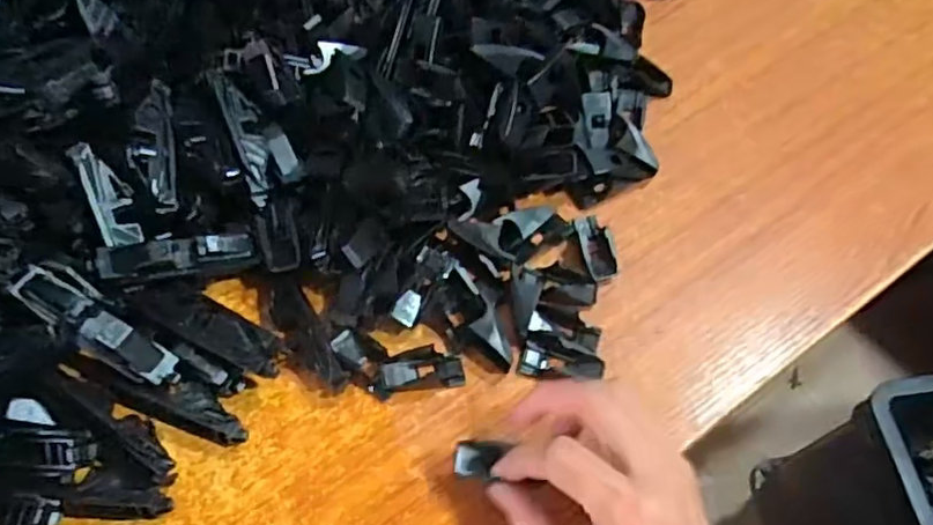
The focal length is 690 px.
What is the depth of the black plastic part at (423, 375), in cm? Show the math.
Edge pixels: (370, 384), (464, 368)
Physical span ≈ 4.8 cm
Span in pixels = √((464 - 370)² + (384 - 368)²) = 95 px
Depth = focal length · physical span / span in pixels = 690 · 4.8 / 95 = 34.9 cm
